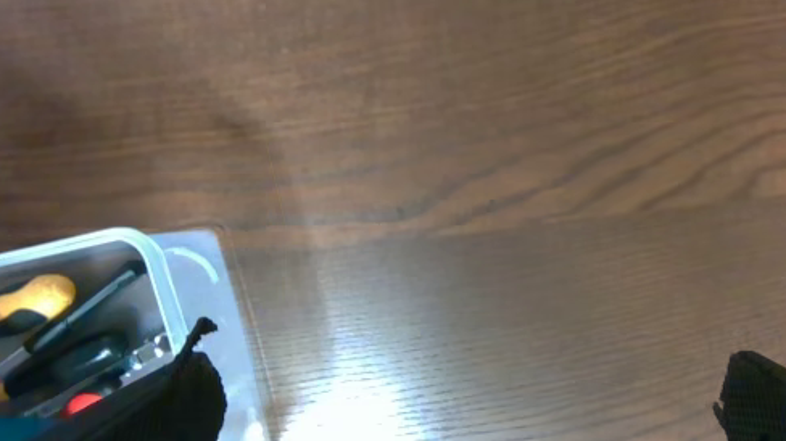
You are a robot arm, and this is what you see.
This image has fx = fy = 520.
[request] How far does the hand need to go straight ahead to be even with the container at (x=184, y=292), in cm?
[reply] 22.0 cm
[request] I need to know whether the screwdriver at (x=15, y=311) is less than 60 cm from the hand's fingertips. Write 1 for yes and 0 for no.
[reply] 1
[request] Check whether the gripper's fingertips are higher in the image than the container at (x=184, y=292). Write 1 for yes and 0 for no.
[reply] 0
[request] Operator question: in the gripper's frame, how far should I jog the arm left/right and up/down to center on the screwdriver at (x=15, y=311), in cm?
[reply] 27.7 cm left and 11.9 cm down
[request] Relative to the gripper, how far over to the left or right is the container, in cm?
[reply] 19.2 cm left
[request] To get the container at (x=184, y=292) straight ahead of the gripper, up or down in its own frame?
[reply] down
